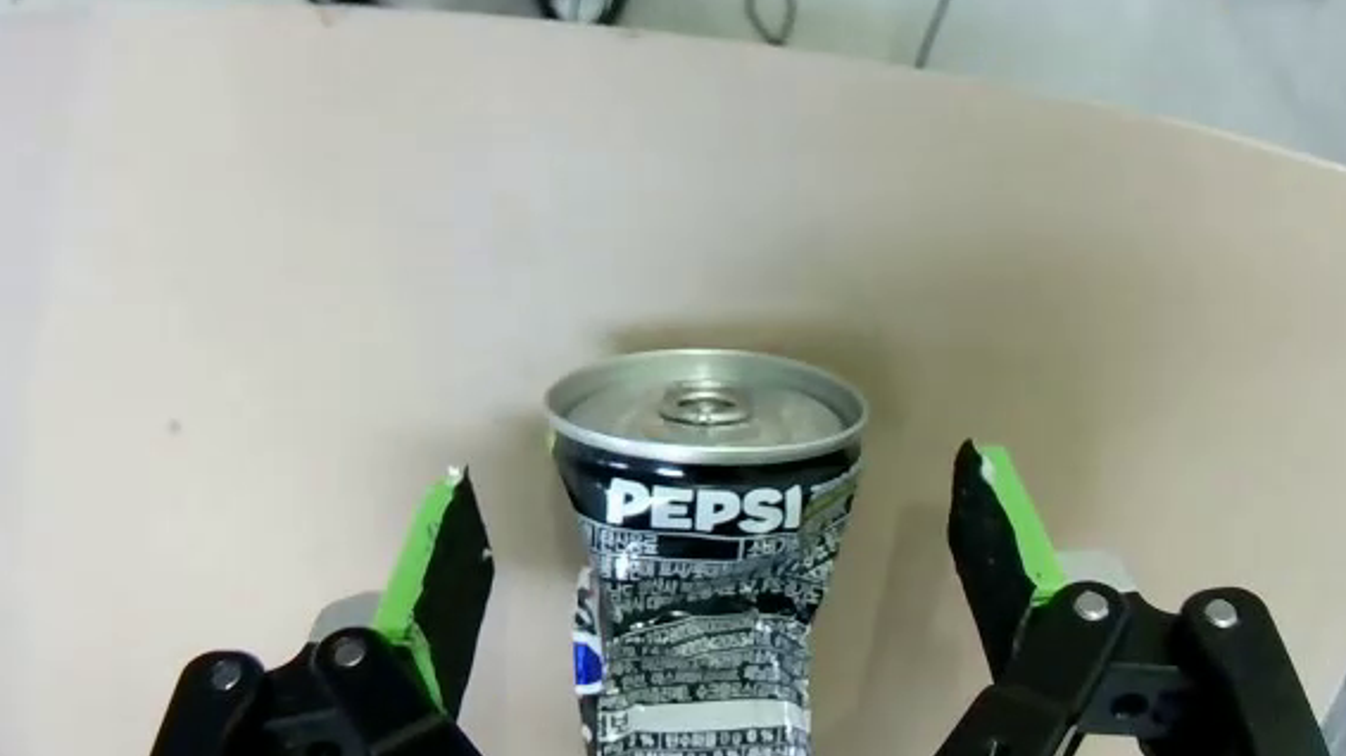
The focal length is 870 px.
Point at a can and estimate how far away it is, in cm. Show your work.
Position in the image: (705, 578)
Opposite edges: (581, 570), (837, 546)
Apparent size = sqrt((837 - 581)^2 + (570 - 546)^2) = 257 px
Real size: about 4.0 cm
Distance from the camera = focal length * real size / apparent size = 870 * 4.0 / 257 = 13.5 cm
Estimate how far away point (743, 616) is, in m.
0.128
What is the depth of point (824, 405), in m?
0.136
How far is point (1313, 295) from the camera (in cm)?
15.1
